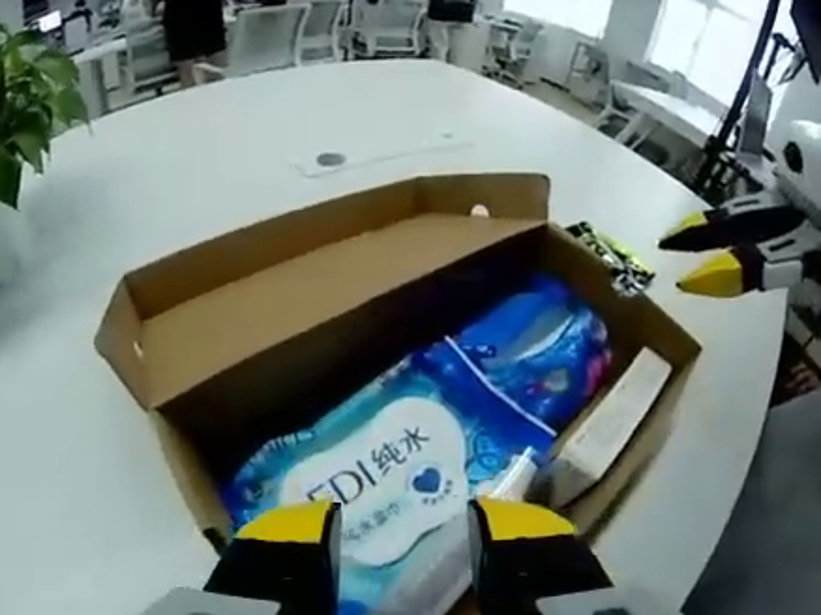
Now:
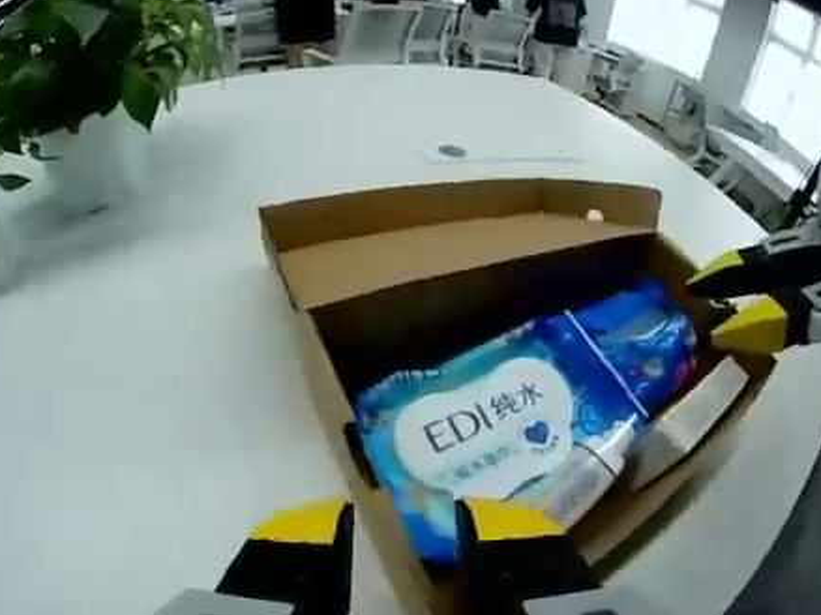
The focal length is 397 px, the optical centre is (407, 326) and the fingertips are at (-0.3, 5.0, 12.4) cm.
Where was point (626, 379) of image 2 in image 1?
[523, 402]
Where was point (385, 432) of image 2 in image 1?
[271, 503]
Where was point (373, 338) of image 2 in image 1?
[242, 407]
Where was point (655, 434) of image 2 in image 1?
[559, 461]
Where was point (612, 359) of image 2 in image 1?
[502, 384]
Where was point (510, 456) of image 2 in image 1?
[401, 511]
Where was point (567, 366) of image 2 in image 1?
[454, 399]
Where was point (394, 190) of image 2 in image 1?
[260, 225]
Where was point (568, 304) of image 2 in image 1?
[453, 325]
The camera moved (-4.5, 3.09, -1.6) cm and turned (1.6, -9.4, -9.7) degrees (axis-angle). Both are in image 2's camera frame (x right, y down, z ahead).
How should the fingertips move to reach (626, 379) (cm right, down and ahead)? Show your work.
Match in image 1: (523, 402)
Lens distortion: large, but it has little effect on this depth
Corrected for the turn = (523, 402) rotated by (-1.6, 9.4, 9.7) degrees = (582, 444)
Shift in y = 444 − 379 = 65 px
Pixels from centre = 444 − 326 = 118 px
Depth = (focal length × move down − pixels from centre × move ahead) / shift = (397 × 3.09 − 118 × (-1.6)) / 65 = (1226.73 − (-188.8)) / 65 = 1415.53 / 65 = 21.8 cm
Right of the camera ≈ 13.6 cm
Down from the camera ≈ 3.3 cm
From the fingertips = (right, down, depth) − fingertips = (13.6, 3.3, 21.8) − (-0.3, 5.0, 12.4) = (13.9, -1.7, 9.4) cm
Between the fingers? no
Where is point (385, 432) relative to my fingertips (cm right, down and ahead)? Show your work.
Match in image 1: (271, 503)
Lens distortion: too large to triangulate
Depth by eye ≈ 21.2 cm
Right of the camera = (x − centre x) × depth / focal length = (385 − 407) × 21.2 / 397 = -1.2 cm
Down from the camera = (y − centre y) × depth / focal length = (432 − 326) × 21.2 / 397 = 5.7 cm
From the fingertips = (right, down, depth) − fingertips = (-1.2, 5.7, 21.2) − (-0.3, 5.0, 12.4) = (-0.9, 0.7, 8.8) cm
Between the fingers? no
